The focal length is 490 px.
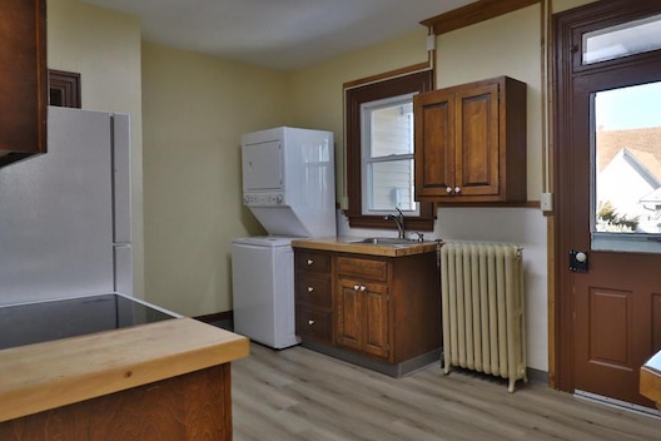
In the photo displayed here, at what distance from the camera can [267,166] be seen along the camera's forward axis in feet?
14.0

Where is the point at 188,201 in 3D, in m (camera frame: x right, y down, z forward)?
(-1.26, -0.17, 4.38)

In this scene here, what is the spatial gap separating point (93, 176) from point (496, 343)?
8.07ft

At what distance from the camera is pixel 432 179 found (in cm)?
332

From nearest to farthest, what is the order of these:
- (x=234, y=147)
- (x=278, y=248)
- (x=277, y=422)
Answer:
1. (x=277, y=422)
2. (x=278, y=248)
3. (x=234, y=147)

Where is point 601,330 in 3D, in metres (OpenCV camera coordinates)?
(1.60, 0.64, 2.78)

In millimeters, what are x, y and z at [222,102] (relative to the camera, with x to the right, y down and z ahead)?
(-1000, -1098, 4558)

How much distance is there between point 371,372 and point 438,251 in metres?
0.98

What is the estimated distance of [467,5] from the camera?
3.28m

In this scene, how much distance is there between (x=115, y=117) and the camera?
2.23 meters

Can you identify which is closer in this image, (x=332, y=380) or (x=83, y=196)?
(x=83, y=196)

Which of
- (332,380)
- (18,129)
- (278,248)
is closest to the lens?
(18,129)

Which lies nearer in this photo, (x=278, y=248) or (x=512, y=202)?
(x=512, y=202)

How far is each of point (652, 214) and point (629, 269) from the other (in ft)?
1.09

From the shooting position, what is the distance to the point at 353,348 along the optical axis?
355 centimetres

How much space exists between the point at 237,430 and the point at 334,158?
8.54 ft

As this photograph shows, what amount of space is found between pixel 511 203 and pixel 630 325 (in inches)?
39.1

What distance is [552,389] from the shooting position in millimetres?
2979

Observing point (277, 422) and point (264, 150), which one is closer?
point (277, 422)

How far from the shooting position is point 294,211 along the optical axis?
414 centimetres

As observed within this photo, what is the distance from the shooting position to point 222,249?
15.1ft

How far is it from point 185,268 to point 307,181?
4.36 feet

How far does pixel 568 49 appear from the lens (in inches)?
113
